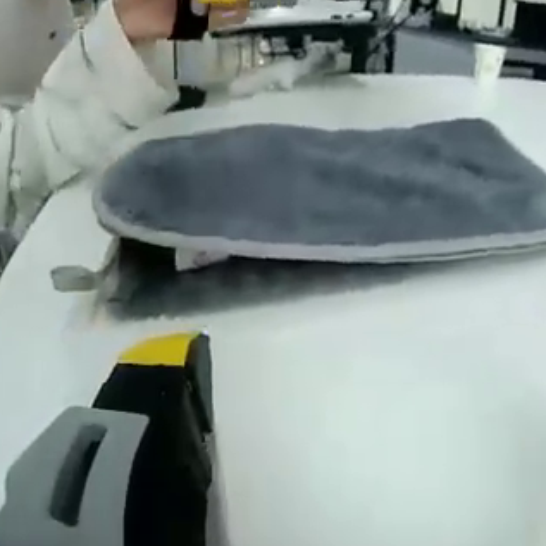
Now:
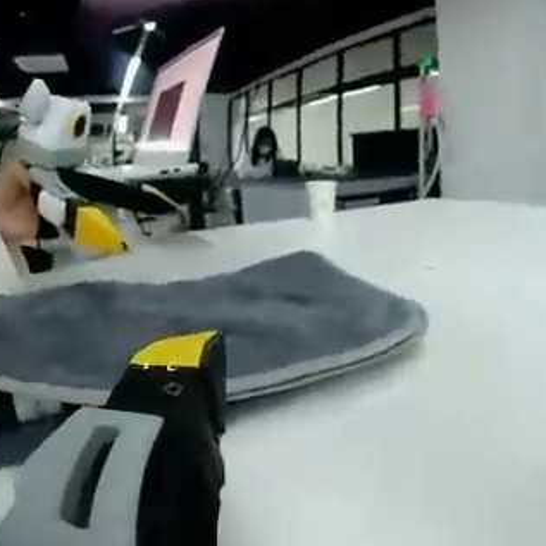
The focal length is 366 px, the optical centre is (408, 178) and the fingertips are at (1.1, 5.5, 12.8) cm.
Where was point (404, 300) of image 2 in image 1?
out of view
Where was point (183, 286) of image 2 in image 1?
[356, 137]
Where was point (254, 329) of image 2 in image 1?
[433, 192]
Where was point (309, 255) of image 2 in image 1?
[484, 124]
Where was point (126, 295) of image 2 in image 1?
[297, 141]
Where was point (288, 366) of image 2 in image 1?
[464, 237]
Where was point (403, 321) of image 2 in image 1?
out of view
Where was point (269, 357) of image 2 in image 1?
[447, 224]
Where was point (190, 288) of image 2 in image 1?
[364, 139]
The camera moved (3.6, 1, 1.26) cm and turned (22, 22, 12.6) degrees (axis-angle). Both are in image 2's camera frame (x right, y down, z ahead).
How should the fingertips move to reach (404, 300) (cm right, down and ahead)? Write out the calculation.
In image 1: out of view, so can't triangulate
Depth by eye ≈ 26.1 cm
Right of the camera ≈ -0.2 cm
Down from the camera ≈ 9.0 cm
Offset = (right, down, depth) - fingertips = (-0.2, 9.0, 26.1) - (1.1, 5.5, 12.8) = (-1.3, 3.5, 13.3) cm
Between the fingers? no
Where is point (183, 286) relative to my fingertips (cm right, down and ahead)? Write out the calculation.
In image 1: (356, 137)
Lens distortion: too large to triangulate
Depth by eye ≈ 26.0 cm
Right of the camera ≈ -19.2 cm
Down from the camera ≈ 9.2 cm
Offset = (right, down, depth) - fingertips = (-19.2, 9.2, 26.0) - (1.1, 5.5, 12.8) = (-20.3, 3.7, 13.2) cm
Between the fingers? no
